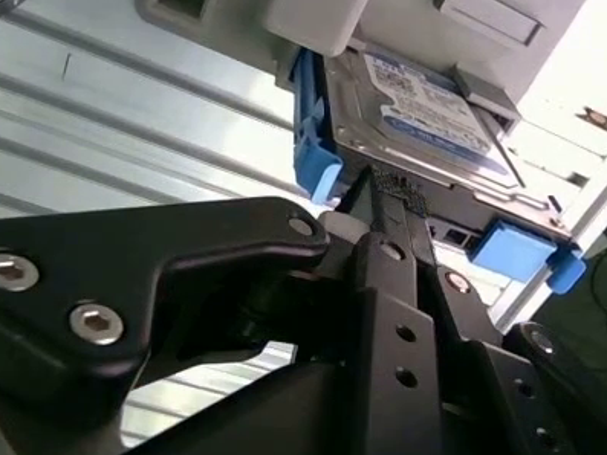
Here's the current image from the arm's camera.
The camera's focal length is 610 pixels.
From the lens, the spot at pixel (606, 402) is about 10.3 cm away.
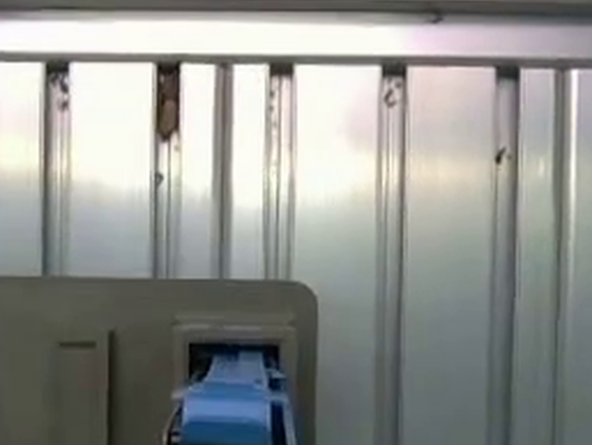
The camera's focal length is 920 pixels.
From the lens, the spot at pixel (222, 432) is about 15.9 cm away.
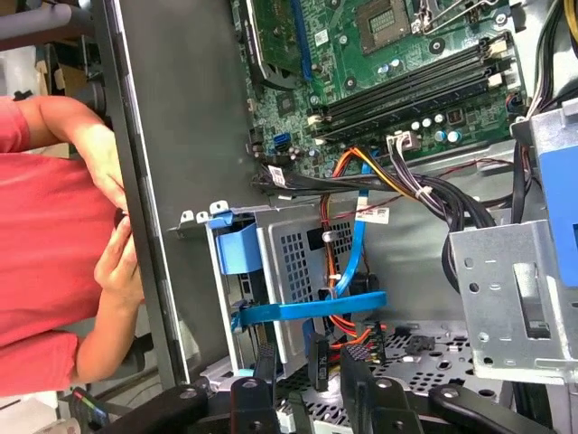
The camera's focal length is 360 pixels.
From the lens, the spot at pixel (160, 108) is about 28.5 cm away.
